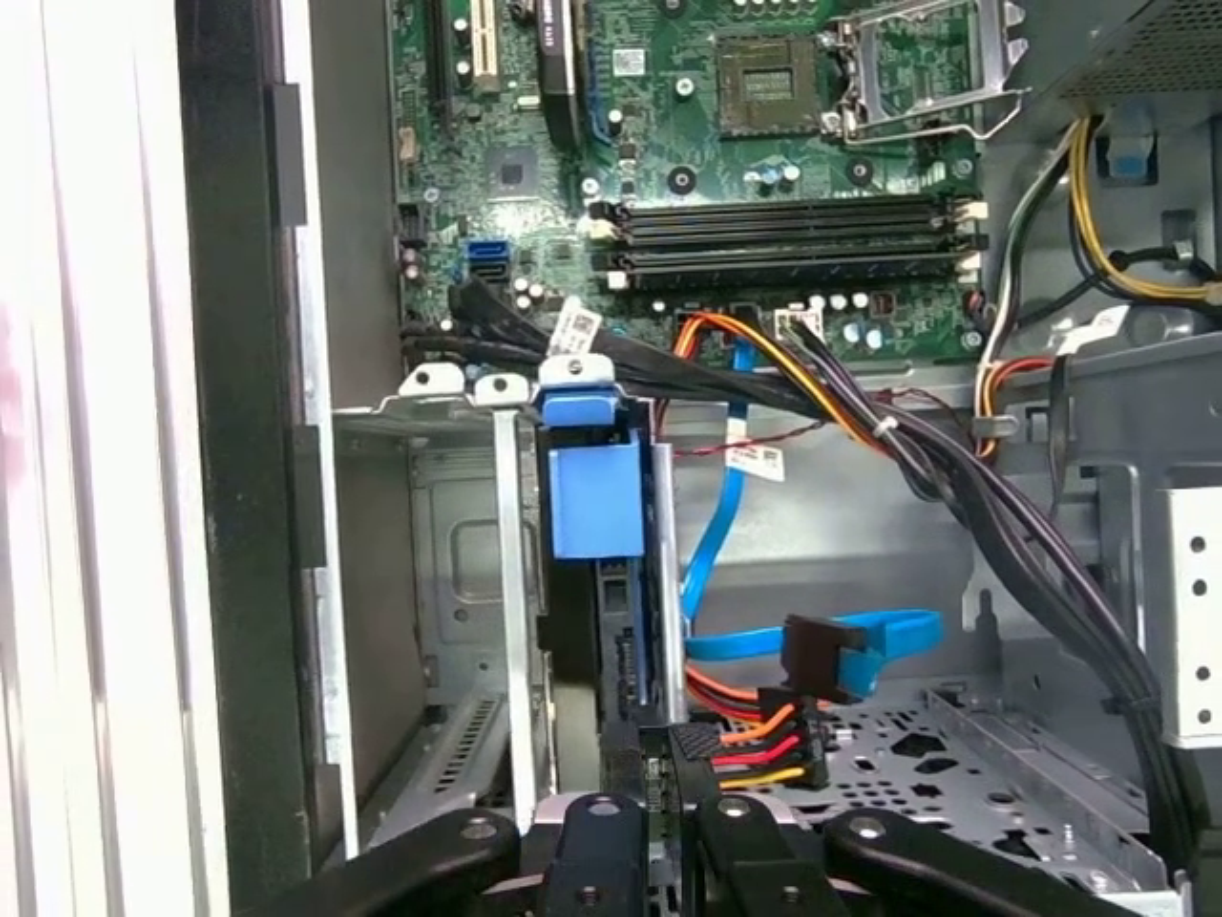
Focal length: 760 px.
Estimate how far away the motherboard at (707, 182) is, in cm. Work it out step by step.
Real size ≈ 24.5 cm
Endpoints: (398, 182), (978, 182)
Size in pixels = 978 - 398 = 580 px
Depth = focal length · real size / size in pixels = 760 · 24.5 / 580 = 32.1 cm
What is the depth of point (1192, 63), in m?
0.27
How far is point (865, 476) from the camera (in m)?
0.34
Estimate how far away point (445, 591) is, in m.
0.33
